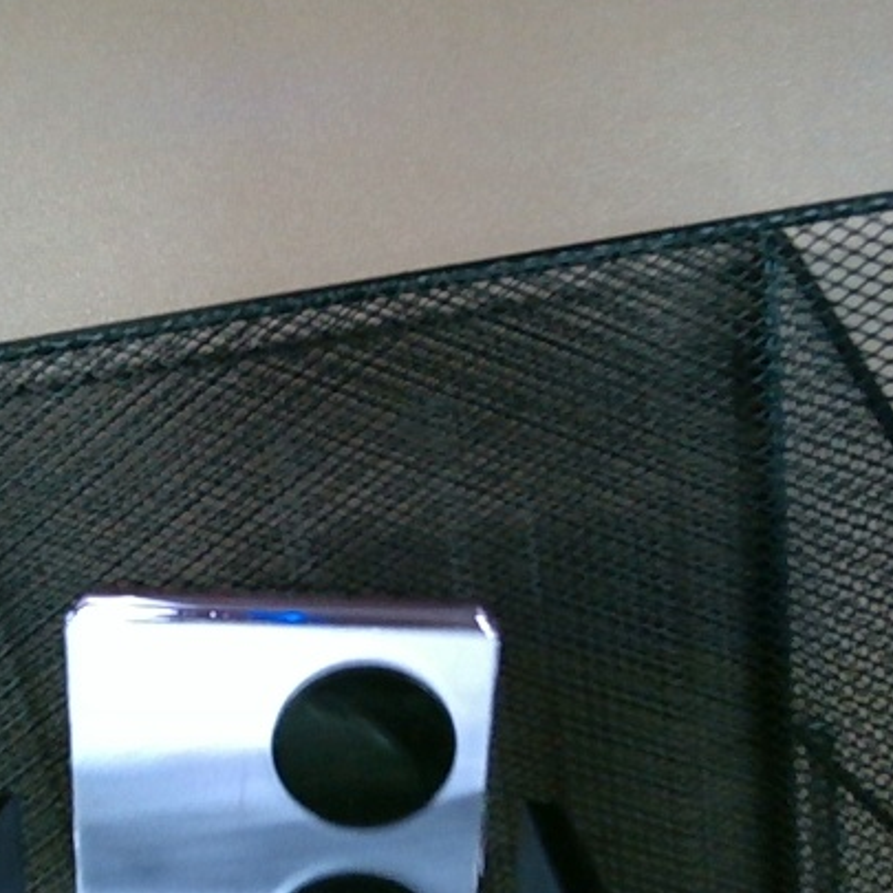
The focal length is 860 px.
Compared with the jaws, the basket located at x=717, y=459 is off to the right.
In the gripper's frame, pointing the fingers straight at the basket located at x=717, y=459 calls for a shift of 0.112m to the right and 0.066m up.
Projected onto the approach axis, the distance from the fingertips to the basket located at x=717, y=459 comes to 0.067m.
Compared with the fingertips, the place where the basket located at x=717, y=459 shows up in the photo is higher.
